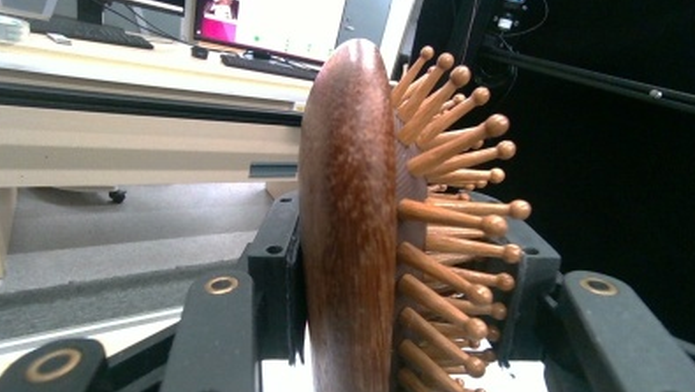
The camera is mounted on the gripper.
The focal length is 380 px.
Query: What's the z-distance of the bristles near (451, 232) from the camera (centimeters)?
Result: 9.0 cm
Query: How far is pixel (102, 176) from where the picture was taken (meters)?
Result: 1.240 m
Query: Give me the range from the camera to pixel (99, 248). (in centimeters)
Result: 143.1 cm
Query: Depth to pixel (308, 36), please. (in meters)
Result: 1.668 m
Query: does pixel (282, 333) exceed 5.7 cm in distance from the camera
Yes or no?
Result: Yes
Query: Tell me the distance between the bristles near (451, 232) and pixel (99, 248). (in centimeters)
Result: 166.6 cm
